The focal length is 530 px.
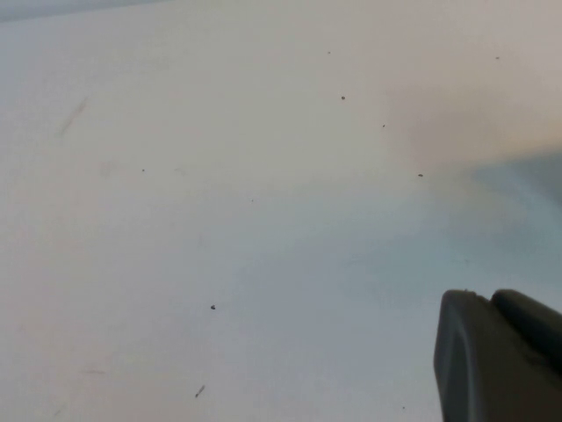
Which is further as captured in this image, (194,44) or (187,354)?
(194,44)

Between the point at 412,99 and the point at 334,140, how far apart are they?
7.4 cm

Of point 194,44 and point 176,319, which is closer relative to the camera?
point 176,319

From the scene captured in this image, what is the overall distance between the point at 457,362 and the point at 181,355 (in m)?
0.211

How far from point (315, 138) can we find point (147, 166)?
129 millimetres

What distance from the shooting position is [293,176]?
369 millimetres

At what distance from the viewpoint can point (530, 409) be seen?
0.069 m

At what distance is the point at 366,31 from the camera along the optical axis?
49.4 centimetres

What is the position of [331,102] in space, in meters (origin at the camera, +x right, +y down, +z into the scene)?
(0.043, -0.093, 0.424)

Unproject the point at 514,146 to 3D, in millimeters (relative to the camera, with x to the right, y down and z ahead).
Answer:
(159, -48, 360)

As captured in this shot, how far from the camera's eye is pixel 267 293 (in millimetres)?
306

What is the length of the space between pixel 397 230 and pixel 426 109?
12.3 cm

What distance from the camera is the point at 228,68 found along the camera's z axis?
0.484 metres

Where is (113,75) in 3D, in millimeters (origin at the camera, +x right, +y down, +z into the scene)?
(-155, -135, 505)

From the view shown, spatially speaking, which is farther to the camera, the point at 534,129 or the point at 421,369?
the point at 534,129

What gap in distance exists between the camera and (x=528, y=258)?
297 millimetres

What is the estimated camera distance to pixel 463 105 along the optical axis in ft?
1.300

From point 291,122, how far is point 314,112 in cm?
2.1

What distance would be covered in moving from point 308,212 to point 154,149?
0.472 feet

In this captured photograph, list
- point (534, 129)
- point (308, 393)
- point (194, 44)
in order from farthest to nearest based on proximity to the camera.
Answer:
1. point (194, 44)
2. point (534, 129)
3. point (308, 393)

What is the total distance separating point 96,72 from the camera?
0.513m

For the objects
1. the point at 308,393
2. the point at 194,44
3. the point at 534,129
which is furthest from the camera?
the point at 194,44

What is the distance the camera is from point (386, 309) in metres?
0.288
